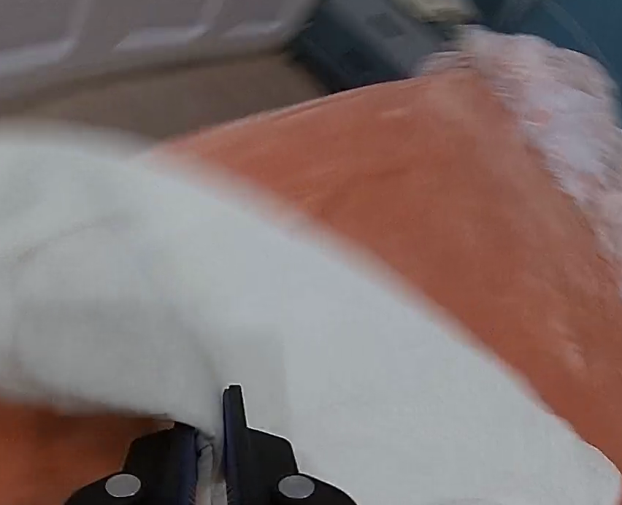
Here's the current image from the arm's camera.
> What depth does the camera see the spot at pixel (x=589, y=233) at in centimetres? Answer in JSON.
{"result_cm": 97.1}
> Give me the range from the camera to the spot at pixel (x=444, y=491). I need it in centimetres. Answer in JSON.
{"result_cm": 21.6}
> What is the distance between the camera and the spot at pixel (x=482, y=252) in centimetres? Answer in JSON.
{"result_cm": 47.4}
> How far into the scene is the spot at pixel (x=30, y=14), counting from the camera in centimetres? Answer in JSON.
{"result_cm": 61.8}
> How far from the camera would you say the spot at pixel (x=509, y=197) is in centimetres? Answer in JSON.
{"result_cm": 65.5}
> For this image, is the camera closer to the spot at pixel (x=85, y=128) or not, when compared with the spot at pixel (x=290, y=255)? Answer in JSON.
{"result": false}
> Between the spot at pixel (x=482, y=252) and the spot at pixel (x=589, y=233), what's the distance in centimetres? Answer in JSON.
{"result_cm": 71.7}
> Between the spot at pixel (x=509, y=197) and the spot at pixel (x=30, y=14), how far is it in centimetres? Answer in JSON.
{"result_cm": 87.0}
